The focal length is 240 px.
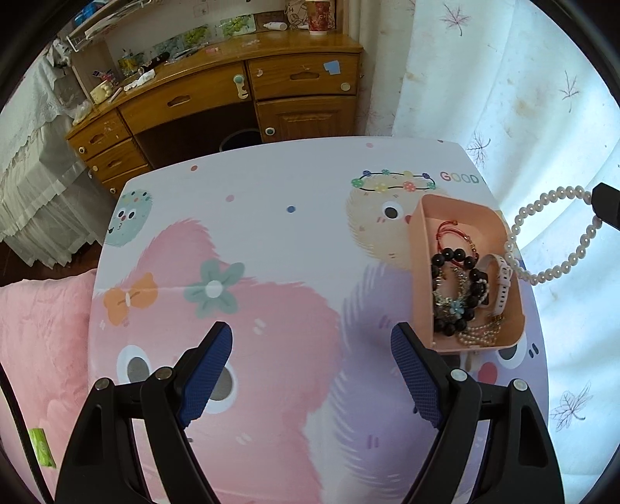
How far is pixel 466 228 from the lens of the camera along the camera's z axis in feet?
0.902

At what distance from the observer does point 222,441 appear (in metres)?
0.187

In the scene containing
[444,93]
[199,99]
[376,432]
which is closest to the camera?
[376,432]

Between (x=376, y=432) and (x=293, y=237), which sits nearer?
(x=376, y=432)

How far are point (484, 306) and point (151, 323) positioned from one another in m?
0.404

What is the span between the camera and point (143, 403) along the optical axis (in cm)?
5.4

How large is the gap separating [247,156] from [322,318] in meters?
0.277

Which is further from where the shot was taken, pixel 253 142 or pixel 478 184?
pixel 253 142

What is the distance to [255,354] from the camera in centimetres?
22.7

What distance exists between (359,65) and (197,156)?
0.963 meters

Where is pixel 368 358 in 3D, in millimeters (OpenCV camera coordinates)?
(60, 95, 221)

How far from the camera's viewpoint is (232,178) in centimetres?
32.9

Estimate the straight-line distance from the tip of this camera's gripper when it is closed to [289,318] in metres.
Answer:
0.116

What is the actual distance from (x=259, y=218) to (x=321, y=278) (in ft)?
0.368

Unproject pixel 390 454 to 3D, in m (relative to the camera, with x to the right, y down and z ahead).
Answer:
(0.084, 0.196, 0.175)

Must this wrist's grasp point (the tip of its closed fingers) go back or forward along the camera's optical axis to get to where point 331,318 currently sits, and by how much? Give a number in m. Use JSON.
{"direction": "forward", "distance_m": 0.110}

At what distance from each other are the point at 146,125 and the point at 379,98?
2.585 ft

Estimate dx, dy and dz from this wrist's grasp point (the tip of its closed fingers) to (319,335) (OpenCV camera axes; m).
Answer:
(0.011, 0.038, 0.103)

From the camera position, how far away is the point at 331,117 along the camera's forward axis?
0.714 m

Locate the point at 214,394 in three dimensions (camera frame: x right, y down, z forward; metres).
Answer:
(-0.100, 0.137, 0.210)

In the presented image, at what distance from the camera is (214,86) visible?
550 millimetres

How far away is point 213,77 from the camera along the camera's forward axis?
0.519 meters

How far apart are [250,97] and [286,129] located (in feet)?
0.601

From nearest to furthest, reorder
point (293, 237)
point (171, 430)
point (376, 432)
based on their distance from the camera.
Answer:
1. point (171, 430)
2. point (376, 432)
3. point (293, 237)

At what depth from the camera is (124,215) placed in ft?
1.043

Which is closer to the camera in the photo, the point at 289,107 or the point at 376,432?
the point at 376,432

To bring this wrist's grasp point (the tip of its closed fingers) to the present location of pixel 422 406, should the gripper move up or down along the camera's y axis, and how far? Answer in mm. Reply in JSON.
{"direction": "down", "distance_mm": 21}
